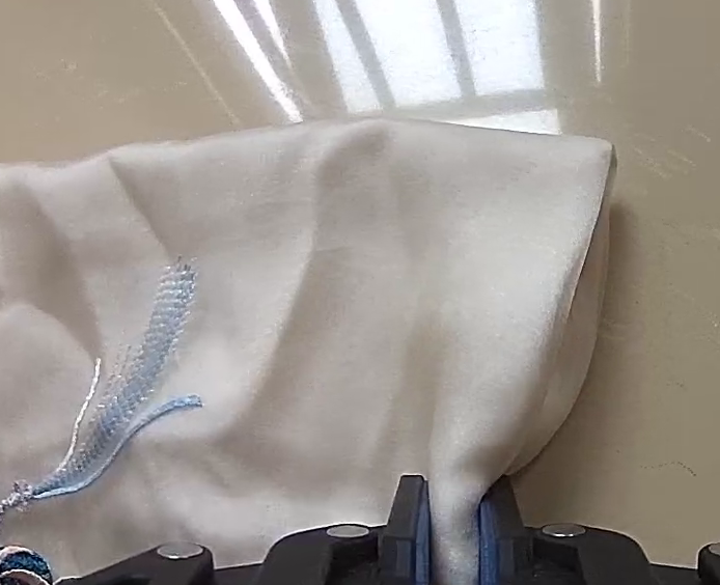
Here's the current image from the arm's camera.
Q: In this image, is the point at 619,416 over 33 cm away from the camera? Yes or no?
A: no
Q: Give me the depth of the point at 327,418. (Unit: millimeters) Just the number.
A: 156
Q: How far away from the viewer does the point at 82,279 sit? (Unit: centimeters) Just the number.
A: 18.1
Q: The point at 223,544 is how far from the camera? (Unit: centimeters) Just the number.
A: 15.5
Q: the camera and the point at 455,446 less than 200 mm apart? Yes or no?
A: yes
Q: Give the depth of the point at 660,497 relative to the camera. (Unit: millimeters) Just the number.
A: 155
